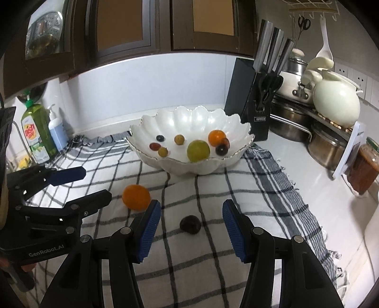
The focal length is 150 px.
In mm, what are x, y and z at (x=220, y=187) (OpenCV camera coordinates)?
(53, 45, 260)

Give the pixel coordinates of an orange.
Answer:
(136, 197)

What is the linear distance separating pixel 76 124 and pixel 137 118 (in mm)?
251

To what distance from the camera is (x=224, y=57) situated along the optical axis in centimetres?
39.4

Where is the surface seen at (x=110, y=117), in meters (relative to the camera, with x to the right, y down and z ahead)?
(-0.278, -0.159, 0.433)

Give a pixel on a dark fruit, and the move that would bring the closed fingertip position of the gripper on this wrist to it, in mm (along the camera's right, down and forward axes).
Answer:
(190, 224), offset (-3, 46, 54)

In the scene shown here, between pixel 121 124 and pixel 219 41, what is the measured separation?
0.480 m

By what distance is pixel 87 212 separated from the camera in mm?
101

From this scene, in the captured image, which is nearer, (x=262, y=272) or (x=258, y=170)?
(x=262, y=272)

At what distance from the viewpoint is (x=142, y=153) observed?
0.233 meters

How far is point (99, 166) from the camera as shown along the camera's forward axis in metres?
0.320

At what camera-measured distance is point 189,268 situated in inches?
5.89

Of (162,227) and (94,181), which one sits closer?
(162,227)

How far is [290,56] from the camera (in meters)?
0.285

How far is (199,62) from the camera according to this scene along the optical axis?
394 mm

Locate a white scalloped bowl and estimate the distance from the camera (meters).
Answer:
(171,121), 0.420 meters

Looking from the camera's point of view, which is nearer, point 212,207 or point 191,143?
point 212,207

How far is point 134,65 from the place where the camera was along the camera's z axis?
0.353 metres

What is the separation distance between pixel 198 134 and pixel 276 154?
225 mm

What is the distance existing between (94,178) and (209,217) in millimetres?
265
